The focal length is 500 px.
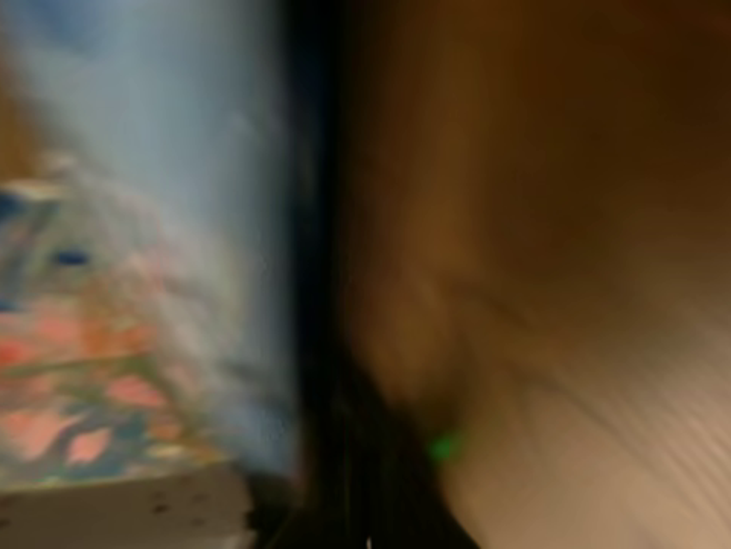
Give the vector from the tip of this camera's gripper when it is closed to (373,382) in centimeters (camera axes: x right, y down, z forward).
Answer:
(1.2, 7.4, 40.5)

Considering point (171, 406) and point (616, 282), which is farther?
point (171, 406)

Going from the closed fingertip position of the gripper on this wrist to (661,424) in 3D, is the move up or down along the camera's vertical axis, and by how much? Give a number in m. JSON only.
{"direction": "down", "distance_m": 0.042}

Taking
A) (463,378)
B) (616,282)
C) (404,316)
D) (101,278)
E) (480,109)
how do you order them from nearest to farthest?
(616,282) → (480,109) → (463,378) → (404,316) → (101,278)

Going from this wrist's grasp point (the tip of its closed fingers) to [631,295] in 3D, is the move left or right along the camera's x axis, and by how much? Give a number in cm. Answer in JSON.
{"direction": "right", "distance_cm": 14.3}

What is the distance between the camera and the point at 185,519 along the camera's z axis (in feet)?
1.11

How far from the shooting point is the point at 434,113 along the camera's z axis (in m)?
0.38

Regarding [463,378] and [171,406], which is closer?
[463,378]

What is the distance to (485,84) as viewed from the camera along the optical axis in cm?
33.2

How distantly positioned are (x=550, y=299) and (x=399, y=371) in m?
0.19

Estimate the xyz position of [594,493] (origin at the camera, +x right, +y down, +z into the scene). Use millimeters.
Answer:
(135, 129, 295)

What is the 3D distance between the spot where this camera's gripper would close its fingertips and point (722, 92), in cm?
23.0

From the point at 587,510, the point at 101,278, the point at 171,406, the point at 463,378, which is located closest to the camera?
the point at 587,510

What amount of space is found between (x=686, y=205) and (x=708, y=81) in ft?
0.18

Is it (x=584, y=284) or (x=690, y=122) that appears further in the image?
(x=584, y=284)

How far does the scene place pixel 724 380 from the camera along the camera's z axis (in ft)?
0.75

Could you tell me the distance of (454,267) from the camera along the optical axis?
38.0cm

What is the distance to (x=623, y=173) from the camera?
259 millimetres

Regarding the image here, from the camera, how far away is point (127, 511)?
0.32 metres

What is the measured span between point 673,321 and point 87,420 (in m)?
1.20

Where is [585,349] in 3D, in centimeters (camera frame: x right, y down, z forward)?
(12.7, 4.4, 29.0)

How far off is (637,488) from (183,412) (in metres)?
1.16

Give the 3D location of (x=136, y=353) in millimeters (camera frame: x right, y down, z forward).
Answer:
(-482, 165, 1020)

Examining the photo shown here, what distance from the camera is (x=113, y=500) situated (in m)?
0.32

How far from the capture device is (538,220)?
1.011ft

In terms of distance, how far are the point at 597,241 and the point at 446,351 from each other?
0.16m

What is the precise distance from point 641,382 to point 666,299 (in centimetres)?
4.7
